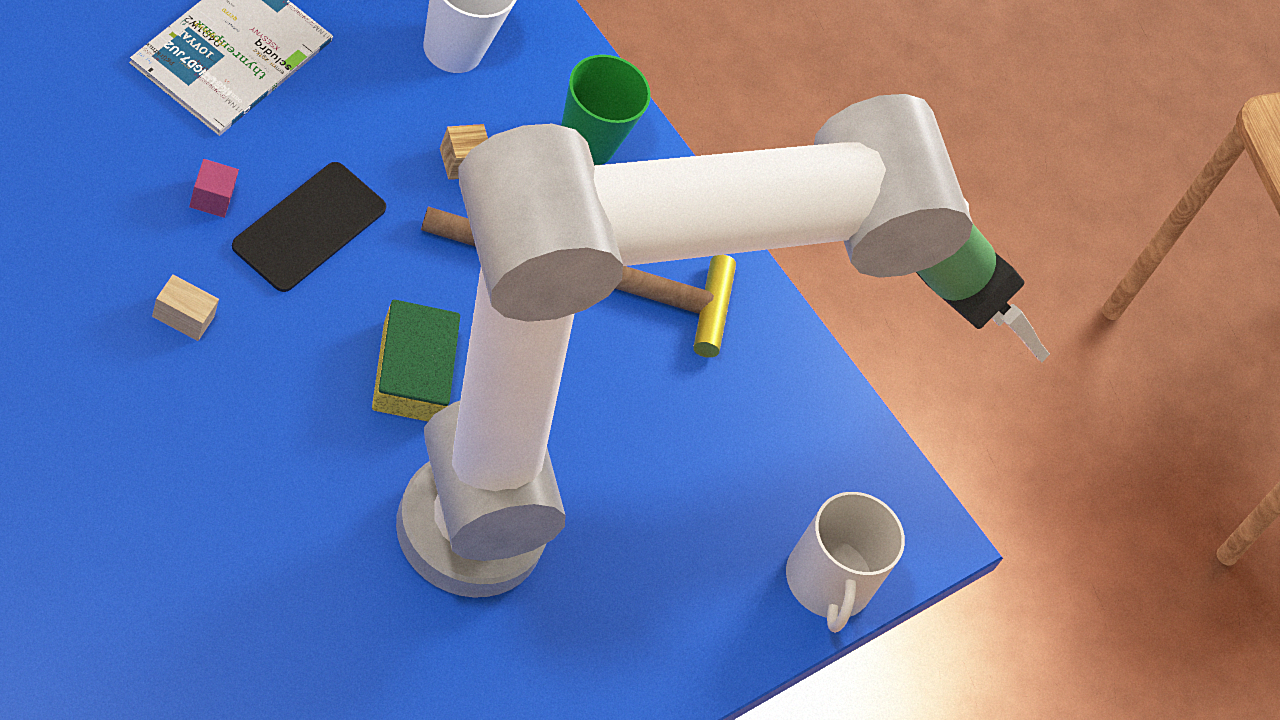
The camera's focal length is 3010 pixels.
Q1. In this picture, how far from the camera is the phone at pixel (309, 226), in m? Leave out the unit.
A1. 2.96

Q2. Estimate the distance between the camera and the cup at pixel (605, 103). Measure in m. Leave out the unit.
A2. 3.11

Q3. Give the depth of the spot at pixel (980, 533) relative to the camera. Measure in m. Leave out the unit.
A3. 2.99

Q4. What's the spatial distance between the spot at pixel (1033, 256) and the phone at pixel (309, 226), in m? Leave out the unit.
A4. 1.42

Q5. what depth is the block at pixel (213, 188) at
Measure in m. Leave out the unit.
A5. 2.92

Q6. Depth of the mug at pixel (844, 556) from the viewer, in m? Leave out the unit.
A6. 2.93

